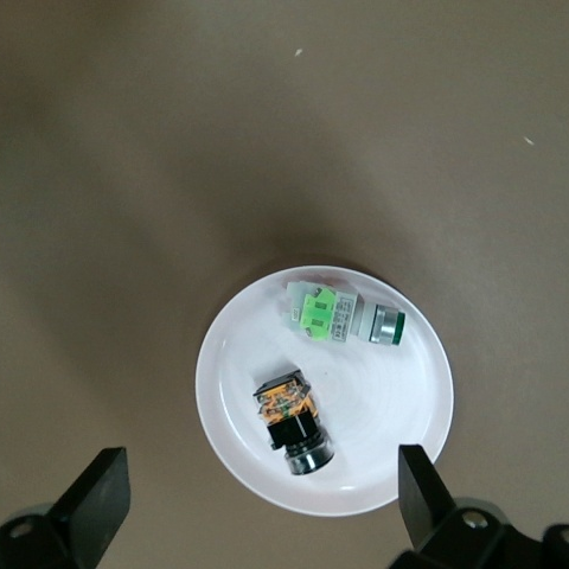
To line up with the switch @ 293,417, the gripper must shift right.
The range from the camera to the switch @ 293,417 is 12.6 inches.
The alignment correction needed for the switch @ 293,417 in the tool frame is 0.5 inches to the right and 1.9 inches down.
